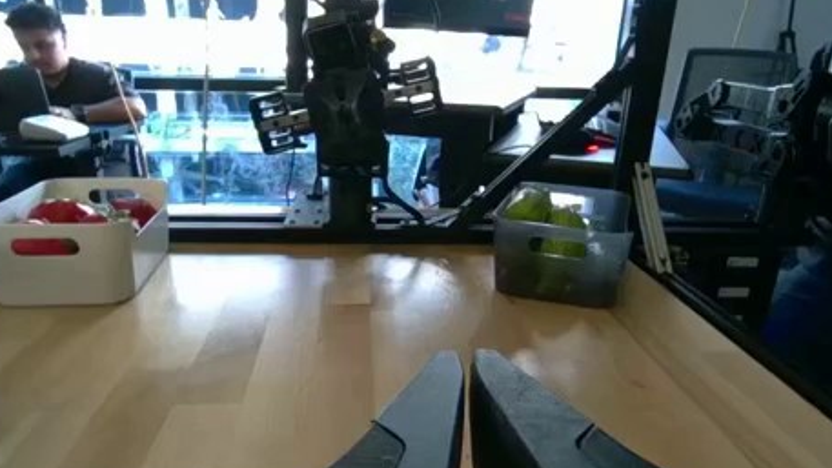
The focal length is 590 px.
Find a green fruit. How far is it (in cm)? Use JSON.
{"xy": [528, 208], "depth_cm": 65.8}
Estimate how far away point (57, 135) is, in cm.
196.8
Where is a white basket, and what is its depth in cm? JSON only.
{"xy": [95, 275], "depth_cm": 55.5}
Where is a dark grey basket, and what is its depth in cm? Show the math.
Pixel: (574, 281)
Edge pixels: (495, 237), (629, 251)
Size in the image = √((629 − 495)² + (251 − 237)²) = 135 px
Physical size ≈ 13.2 cm
Distance from the camera = focal length × physical size / size in the image = 590 × 13.2 / 135 = 57.7 cm
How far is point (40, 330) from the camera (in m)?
0.52
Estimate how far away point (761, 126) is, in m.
0.71
